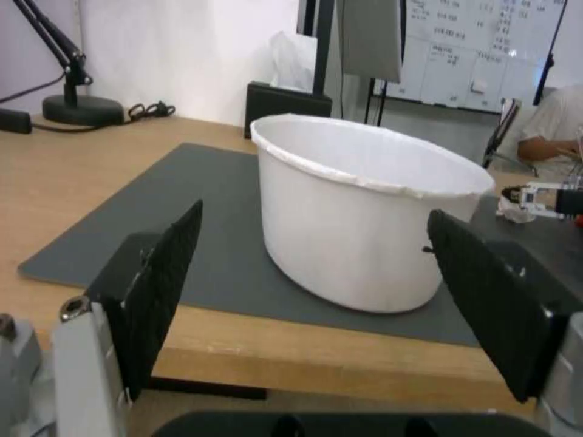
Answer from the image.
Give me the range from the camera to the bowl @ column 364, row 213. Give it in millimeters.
It's 215 mm away.
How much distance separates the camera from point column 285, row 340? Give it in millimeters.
Around 221 mm.
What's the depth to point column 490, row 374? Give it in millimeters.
About 227 mm from the camera.
